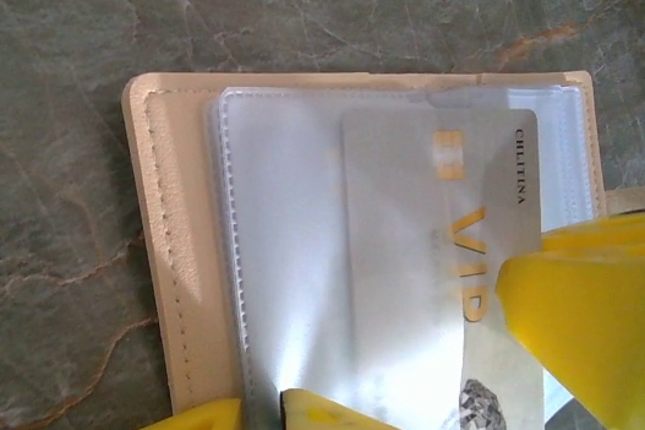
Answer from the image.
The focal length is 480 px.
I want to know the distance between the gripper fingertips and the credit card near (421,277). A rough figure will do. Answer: 5 cm
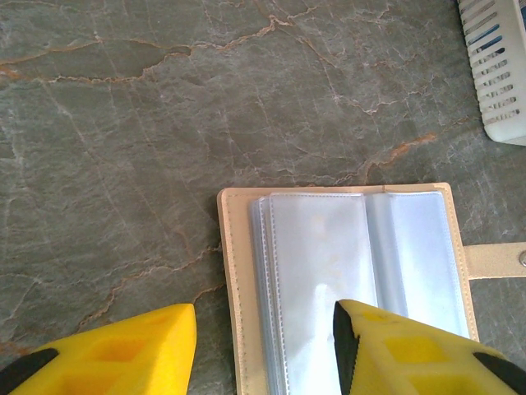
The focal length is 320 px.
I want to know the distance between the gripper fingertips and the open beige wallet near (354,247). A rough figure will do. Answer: 7 cm
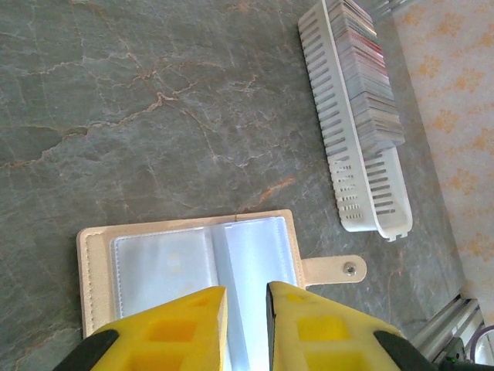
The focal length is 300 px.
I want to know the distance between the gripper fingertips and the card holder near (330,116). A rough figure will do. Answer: 26 cm
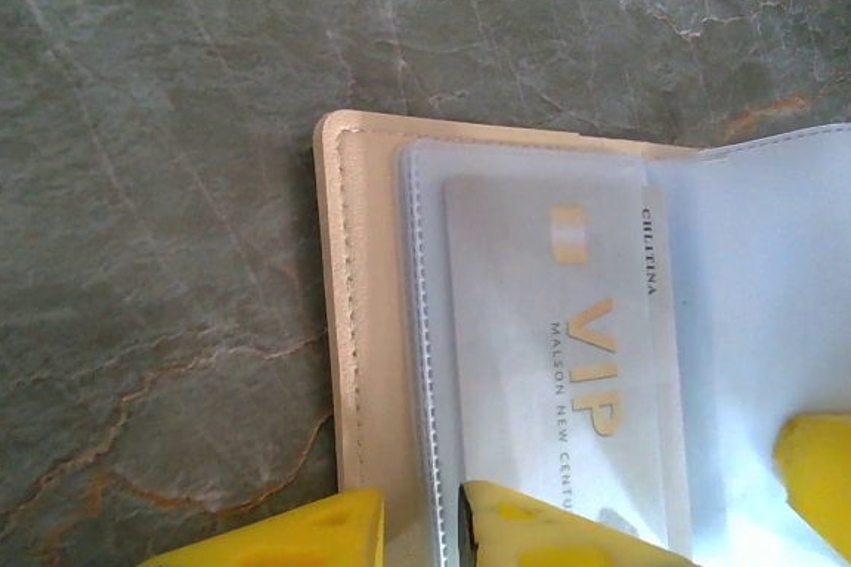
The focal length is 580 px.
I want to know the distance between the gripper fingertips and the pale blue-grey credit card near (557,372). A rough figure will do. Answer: 4 cm
